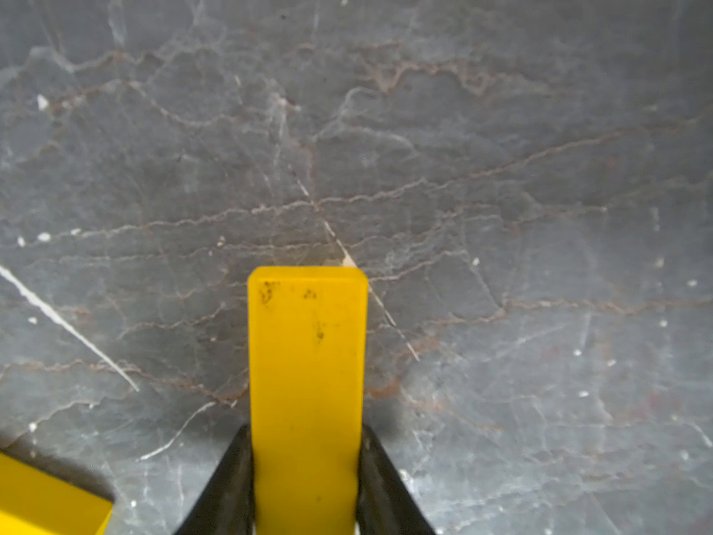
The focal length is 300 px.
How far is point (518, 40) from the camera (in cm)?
7.5
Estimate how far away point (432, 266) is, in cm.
8.5
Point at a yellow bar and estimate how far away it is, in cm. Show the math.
Pixel: (305, 303)
Edge pixels: (251, 401), (362, 401)
Span in the image = 362 - 251 = 111 px
Physical span: about 2.8 cm
Depth = focal length * physical span / span in the image = 300 * 2.8 / 111 = 7.6 cm
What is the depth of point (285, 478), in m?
0.078
